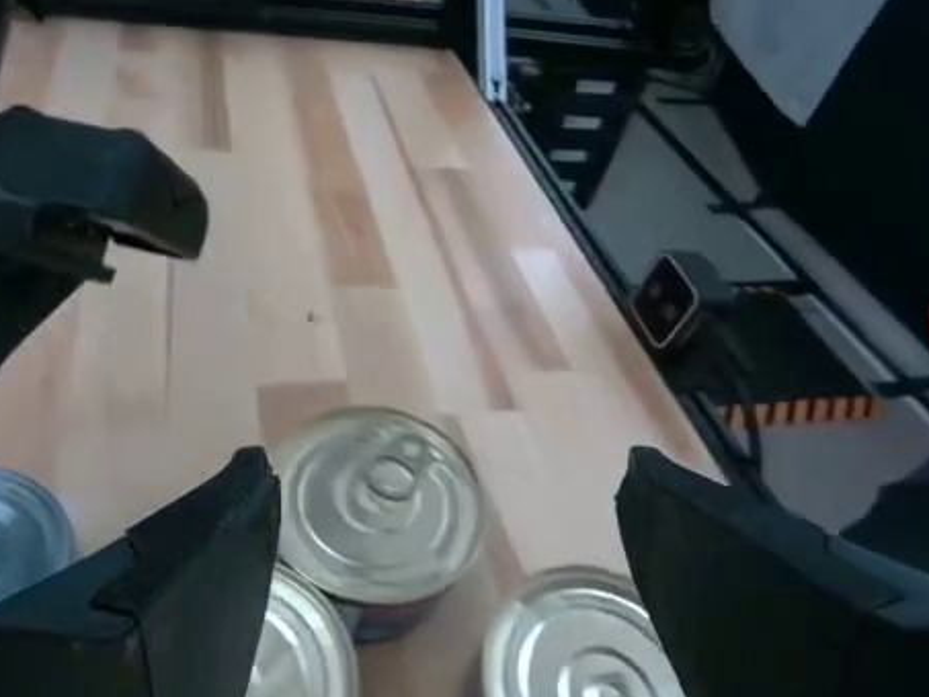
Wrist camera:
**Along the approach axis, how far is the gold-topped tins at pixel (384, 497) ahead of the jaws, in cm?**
12.7 centimetres

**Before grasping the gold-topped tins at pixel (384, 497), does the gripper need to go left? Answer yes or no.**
yes

